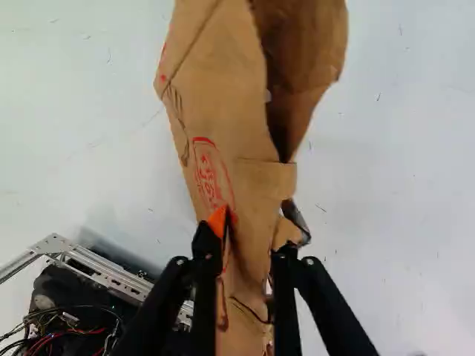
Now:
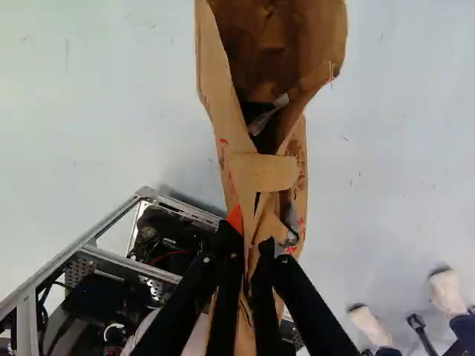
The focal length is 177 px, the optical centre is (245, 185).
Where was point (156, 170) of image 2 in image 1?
[79, 211]
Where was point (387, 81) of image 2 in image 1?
[378, 150]
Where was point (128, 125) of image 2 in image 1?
[46, 152]
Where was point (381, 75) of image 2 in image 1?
[372, 142]
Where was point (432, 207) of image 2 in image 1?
[415, 296]
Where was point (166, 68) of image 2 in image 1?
[99, 91]
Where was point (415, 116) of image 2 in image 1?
[408, 195]
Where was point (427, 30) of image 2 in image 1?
[436, 97]
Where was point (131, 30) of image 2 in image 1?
[59, 39]
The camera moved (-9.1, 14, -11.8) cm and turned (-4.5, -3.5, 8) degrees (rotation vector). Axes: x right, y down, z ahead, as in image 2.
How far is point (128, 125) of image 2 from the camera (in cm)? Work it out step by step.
In image 1: (46, 152)
Lens distortion: too large to triangulate
Depth: about 54.1 cm
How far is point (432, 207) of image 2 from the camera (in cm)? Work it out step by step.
In image 1: (415, 296)
Lens distortion: too large to triangulate
Depth: about 62.9 cm
